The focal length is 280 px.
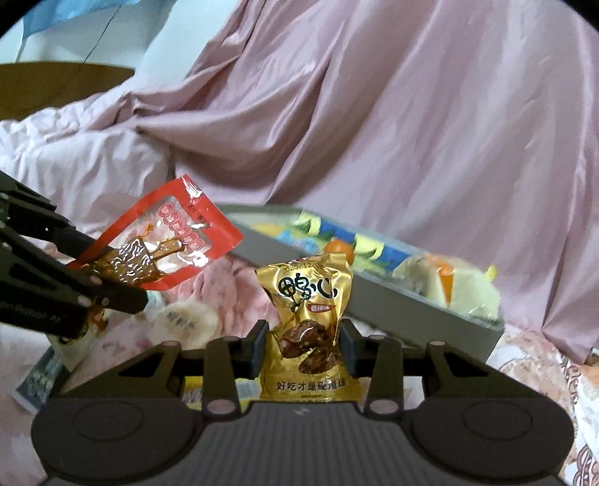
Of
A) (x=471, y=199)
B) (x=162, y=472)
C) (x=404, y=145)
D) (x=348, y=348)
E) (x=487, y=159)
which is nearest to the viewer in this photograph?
(x=162, y=472)

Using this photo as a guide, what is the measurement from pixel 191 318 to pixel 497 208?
513 mm

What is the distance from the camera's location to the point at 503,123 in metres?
0.343

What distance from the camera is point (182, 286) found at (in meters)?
0.311

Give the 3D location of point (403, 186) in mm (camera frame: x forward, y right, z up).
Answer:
(486, 188, 138)

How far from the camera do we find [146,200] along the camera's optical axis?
0.178 meters

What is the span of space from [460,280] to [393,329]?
0.228ft

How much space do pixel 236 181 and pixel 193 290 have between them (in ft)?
0.920

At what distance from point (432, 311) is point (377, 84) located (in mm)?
494

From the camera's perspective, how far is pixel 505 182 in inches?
15.18

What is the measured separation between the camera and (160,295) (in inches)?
10.92

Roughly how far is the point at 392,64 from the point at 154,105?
52.4cm

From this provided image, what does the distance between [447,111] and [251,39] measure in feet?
1.408

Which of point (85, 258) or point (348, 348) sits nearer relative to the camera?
point (348, 348)

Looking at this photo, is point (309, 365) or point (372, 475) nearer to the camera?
point (372, 475)

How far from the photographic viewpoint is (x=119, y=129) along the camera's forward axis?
1.182 feet

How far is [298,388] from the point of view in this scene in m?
0.120

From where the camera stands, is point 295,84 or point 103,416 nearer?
point 103,416

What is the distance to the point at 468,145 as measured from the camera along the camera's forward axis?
0.389 m

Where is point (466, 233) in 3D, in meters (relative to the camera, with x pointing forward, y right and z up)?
(0.451, 0.304, 0.049)

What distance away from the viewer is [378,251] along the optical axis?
454 millimetres

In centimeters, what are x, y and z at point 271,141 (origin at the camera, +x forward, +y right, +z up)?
(46.2, -5.6, 21.2)

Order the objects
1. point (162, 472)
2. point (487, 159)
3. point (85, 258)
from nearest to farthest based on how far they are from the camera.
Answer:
1. point (162, 472)
2. point (85, 258)
3. point (487, 159)
